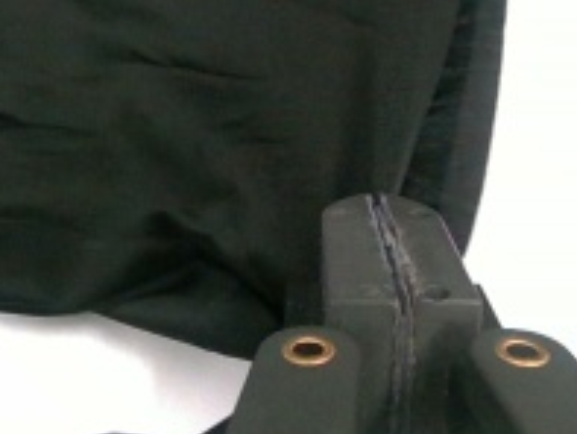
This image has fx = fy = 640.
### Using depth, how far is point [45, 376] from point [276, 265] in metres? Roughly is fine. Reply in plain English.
Roughly 0.06 m in a straight line.

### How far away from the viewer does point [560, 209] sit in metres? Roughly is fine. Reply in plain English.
Around 0.19 m.

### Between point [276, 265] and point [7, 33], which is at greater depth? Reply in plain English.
Point [7, 33] is more distant.

